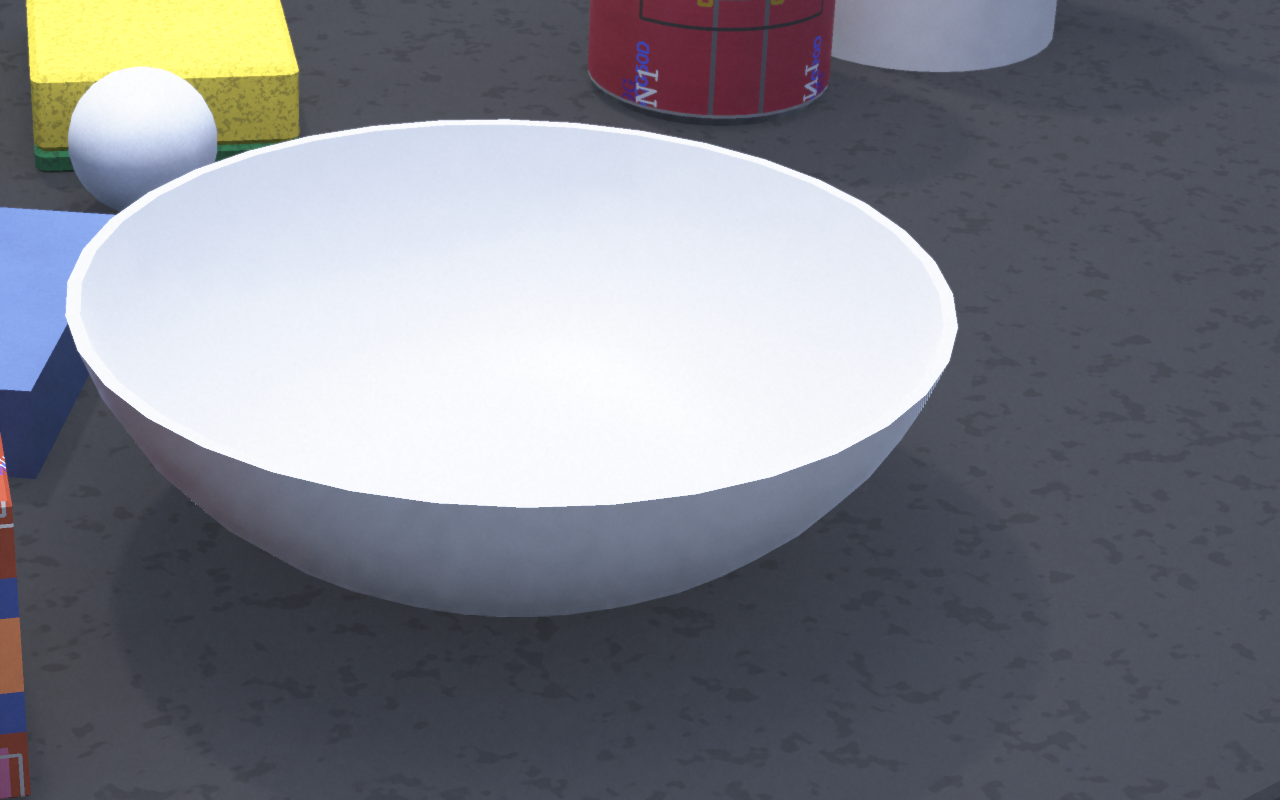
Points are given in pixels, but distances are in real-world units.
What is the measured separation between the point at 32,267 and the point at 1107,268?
0.29 m

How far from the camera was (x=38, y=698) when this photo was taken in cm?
58.9

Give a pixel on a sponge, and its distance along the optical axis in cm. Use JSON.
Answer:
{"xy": [177, 42], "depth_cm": 83.4}

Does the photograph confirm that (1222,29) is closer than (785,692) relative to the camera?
No

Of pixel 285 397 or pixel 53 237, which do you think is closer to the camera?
pixel 285 397

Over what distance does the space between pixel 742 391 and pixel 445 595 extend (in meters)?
0.13

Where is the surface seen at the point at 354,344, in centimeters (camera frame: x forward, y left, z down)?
(70.2, 6.8, -1.3)

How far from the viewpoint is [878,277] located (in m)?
0.68

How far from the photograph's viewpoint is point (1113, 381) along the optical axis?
735mm

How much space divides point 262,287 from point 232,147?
0.471ft

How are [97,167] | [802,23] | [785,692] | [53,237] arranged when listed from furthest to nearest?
[802,23], [97,167], [53,237], [785,692]

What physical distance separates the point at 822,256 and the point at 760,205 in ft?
0.08

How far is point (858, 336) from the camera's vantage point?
0.67 meters

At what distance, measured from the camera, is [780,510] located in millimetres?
581

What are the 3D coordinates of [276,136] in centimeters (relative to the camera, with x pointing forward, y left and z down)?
(82.8, 10.3, -7.4)

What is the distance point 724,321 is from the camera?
0.70 meters

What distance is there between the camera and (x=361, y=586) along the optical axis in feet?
1.95

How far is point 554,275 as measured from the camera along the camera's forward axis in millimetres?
719
